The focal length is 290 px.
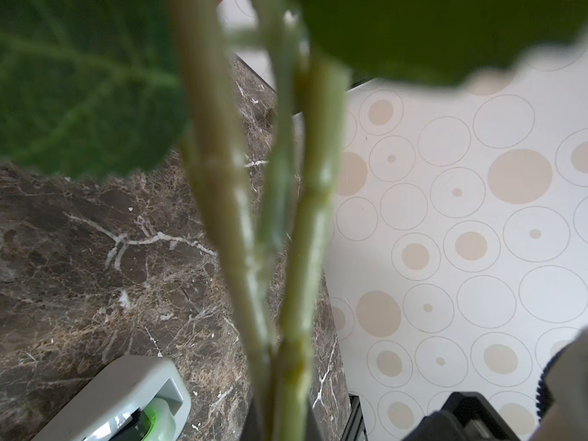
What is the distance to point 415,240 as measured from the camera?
2.290ft

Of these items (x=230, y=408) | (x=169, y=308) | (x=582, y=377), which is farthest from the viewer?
(x=230, y=408)

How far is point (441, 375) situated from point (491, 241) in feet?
0.973

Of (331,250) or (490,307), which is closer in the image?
(490,307)

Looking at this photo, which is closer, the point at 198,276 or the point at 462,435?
the point at 462,435

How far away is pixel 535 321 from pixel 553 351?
2.23 inches

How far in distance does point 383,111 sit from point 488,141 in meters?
0.234

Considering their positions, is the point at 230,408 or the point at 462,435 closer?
the point at 462,435

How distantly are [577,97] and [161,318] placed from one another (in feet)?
2.650

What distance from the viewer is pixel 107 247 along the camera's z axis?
0.772 feet

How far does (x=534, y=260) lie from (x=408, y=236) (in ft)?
0.765

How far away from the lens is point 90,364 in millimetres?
203

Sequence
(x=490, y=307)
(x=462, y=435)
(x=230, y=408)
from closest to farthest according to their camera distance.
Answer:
(x=462, y=435), (x=230, y=408), (x=490, y=307)

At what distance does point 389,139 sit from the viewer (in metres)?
0.731

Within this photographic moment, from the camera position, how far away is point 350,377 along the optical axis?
0.740 m

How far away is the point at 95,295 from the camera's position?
0.218m

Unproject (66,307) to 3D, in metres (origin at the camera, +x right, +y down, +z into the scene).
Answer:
(-0.162, 0.058, 0.198)

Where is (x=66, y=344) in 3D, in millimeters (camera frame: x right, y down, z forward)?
(-158, 81, 192)

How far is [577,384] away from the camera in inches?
3.37

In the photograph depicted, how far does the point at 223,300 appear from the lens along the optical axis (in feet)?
1.158

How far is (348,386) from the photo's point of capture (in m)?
0.743

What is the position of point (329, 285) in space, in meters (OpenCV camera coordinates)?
(0.090, 0.159, 0.767)

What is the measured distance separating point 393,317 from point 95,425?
658mm
